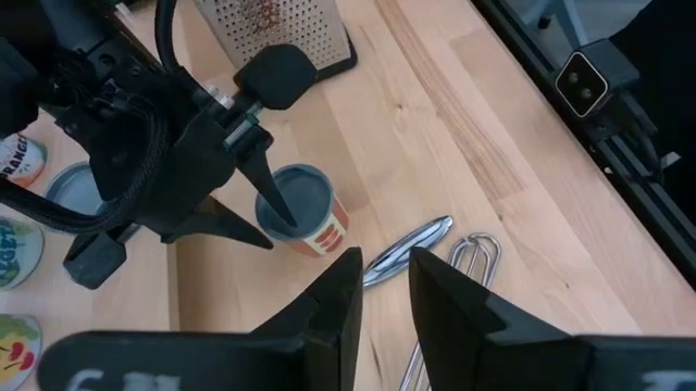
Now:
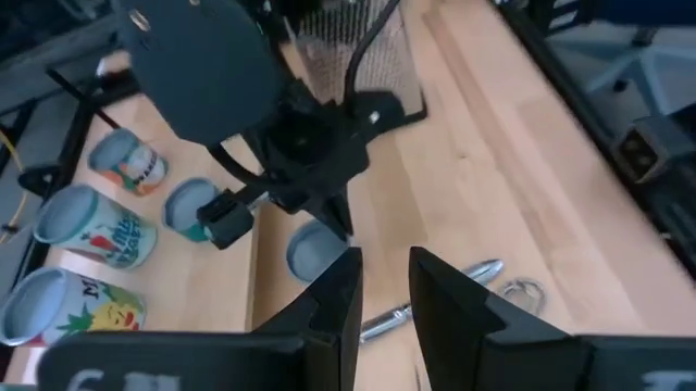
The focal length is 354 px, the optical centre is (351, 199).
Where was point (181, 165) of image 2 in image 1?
[62, 149]
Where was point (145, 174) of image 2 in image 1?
[12, 165]
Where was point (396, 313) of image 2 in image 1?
hidden
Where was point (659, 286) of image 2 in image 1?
[605, 222]
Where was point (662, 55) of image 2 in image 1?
out of view
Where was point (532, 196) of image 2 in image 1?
[476, 141]
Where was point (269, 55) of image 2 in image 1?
moved
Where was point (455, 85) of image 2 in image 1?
[383, 24]
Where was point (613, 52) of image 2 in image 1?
out of view
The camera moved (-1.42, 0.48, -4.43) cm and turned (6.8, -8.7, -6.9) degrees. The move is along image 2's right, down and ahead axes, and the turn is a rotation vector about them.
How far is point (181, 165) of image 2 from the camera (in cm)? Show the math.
Match in image 1: (62, 149)
Lens distortion: small
Without the rotation = (62, 149) rotated by (-6.8, 8.7, 6.9) degrees = (150, 167)
Disparity in x = 150 - 181 = -31 px
Pixels from centre = 150 - 351 = -201 px
Depth = (focal length · move right - pixels from centre · move ahead) / disparity = (354 · (-1.42) - (-201) · (-4.43)) / (-31) = (-502.68 - 890.43) / (-31) = -1393.11 / (-31) = 44.9 cm
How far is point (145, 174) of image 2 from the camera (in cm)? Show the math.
Match in image 1: (12, 165)
Lens distortion: small
Without the rotation = (12, 165) rotated by (-6.8, 8.7, 6.9) degrees = (108, 176)
Disparity in x = 108 - 145 = -37 px
Pixels from centre = 108 - 351 = -243 px
Depth = (focal length · move right - pixels from centre · move ahead) / disparity = (354 · (-1.42) - (-243) · (-4.43)) / (-37) = (-502.68 - 1076.49) / (-37) = -1579.17 / (-37) = 42.7 cm
